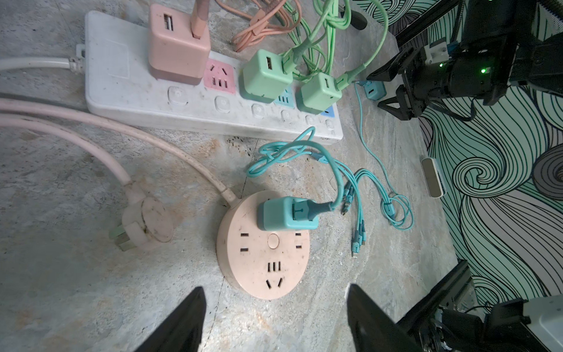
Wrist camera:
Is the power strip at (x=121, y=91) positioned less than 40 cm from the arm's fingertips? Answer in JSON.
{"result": true}
